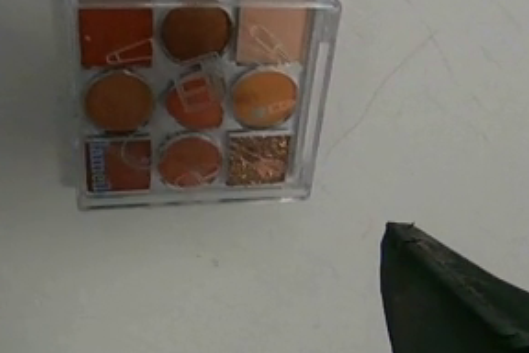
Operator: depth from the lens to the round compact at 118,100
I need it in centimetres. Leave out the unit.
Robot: 19.9
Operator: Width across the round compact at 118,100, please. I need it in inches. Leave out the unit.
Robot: 0.7
